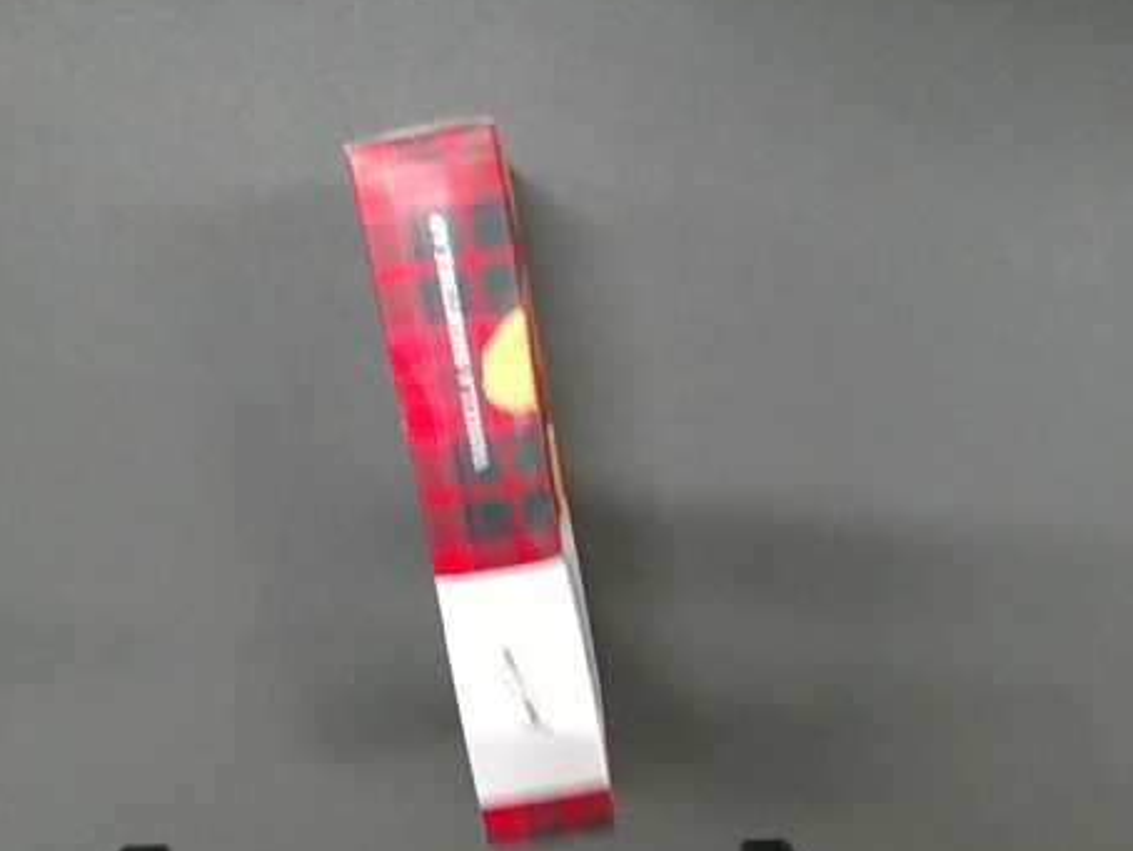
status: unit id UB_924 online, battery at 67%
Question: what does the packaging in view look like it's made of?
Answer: thin cardboard

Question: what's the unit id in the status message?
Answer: UB_924

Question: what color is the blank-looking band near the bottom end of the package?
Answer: white

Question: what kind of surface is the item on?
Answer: it's on a plain, dark gray surface.

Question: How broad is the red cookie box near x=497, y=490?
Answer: 0.041 metres.

